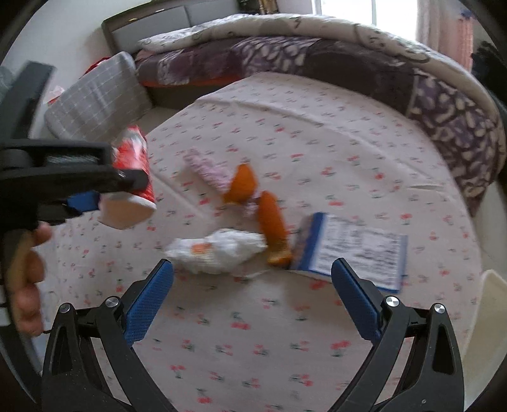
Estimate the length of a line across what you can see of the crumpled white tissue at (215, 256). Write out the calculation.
Actual size ≈ 3.8 cm
Opposite edges: (215, 231), (215, 274)
Size in the image = 274 - 231 = 43 px
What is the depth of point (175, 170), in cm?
26.0
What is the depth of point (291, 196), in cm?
20.6
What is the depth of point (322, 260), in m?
0.147
